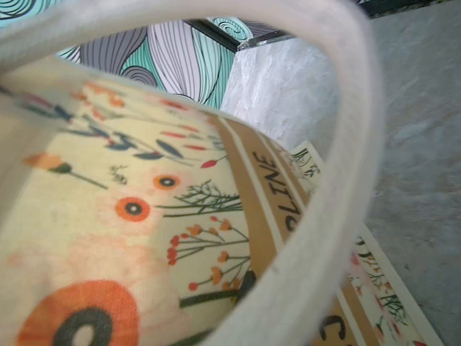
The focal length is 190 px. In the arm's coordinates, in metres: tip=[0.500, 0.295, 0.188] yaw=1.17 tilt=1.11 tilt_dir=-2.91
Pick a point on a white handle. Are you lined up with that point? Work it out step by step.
White handle: pixel (278, 315)
Where the gripper would land if lowered straight down: (388, 263)
Gap right in the picture ≈ 0.026 m (measured in the arm's xy plane; from this camera angle, the point appears left of the landing spot)
Gap up in the picture ≈ -0.005 m
Picture right, in the arm's axes = (cos(yaw), sin(yaw)) = (cos(1.17), sin(1.17)) = (0.390, 0.921)
Picture up, in the arm's axes = (-sin(yaw), cos(yaw)) = (-0.921, 0.390)
Move = gap right · picture right + gap up · picture up = 0.026 · (0.390, 0.921) + (-0.005) · (-0.921, 0.390) = (0.015, 0.022) m
New position = tip + move = (0.500, 0.295) + (0.015, 0.022) = (0.515, 0.317) m
Length of the move = √(0.015² + 0.022²) = 0.027 m
Lined up (within 0.02 m)? 0.027 ≥ 0.02, so no
